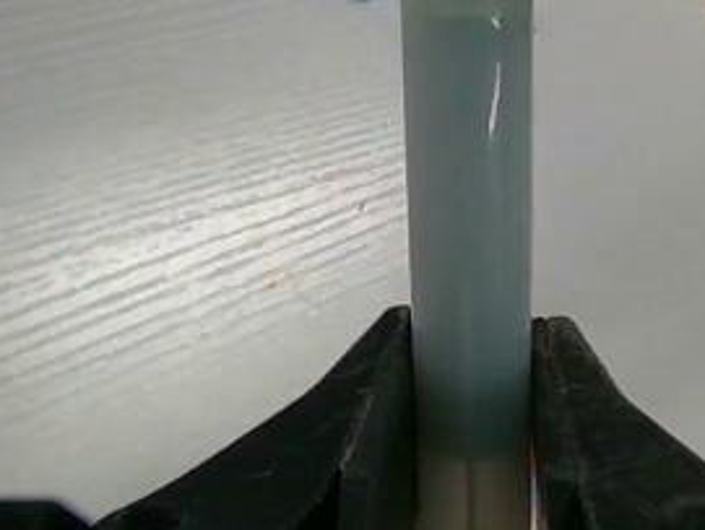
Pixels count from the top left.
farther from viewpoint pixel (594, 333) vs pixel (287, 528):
Pixel (594, 333).
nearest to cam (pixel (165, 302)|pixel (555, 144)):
Pixel (165, 302).
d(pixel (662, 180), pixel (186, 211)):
0.159 m.
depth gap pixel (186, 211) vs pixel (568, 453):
0.196 m.
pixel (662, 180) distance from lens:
0.337 m.
